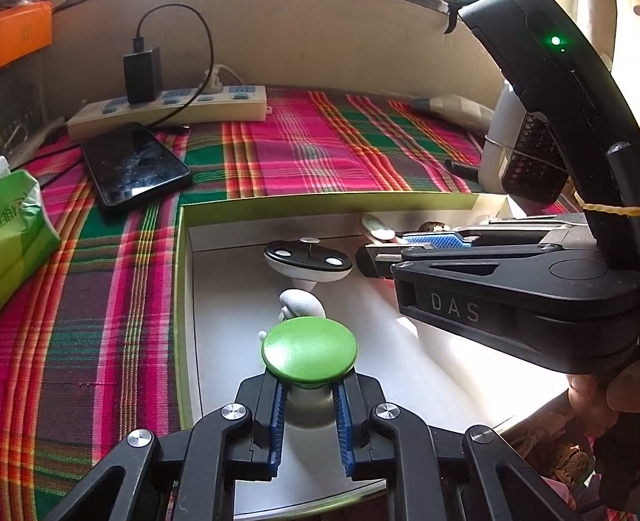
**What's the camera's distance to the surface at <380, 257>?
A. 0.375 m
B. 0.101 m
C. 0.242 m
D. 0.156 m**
D

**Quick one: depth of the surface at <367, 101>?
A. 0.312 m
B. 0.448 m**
B

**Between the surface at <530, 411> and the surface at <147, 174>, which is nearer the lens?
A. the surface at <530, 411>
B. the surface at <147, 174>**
A

